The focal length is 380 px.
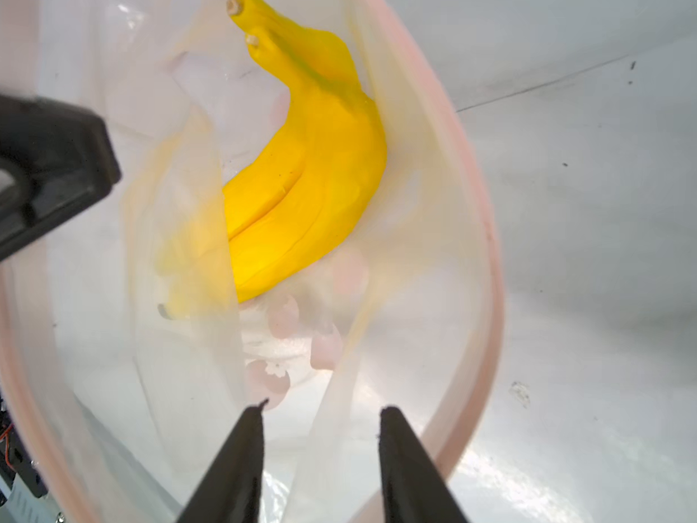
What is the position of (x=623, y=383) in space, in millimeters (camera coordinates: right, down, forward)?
(115, 47, 174)

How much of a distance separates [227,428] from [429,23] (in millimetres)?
264

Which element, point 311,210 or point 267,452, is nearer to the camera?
point 311,210

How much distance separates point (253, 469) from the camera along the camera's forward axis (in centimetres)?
8.6

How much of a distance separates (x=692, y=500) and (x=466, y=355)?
0.304 feet

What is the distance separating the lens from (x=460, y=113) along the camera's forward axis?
19.4cm

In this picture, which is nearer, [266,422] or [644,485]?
[644,485]

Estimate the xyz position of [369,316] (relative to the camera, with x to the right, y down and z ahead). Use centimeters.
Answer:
(1.1, 2.7, 21.7)

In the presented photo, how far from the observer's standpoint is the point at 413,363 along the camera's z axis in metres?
0.208

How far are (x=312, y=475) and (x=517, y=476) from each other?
0.110 meters

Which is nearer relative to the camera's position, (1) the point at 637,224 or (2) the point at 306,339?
(1) the point at 637,224

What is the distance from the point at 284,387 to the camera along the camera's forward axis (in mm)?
239

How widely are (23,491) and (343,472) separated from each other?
339 millimetres

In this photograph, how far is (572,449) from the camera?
0.182 meters

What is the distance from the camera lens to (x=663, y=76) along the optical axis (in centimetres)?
16.4

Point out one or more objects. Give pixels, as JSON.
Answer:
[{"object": "yellow banana", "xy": [308, 162]}]

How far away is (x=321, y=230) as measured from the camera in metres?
0.196

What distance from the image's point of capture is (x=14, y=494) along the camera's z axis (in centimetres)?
35.8
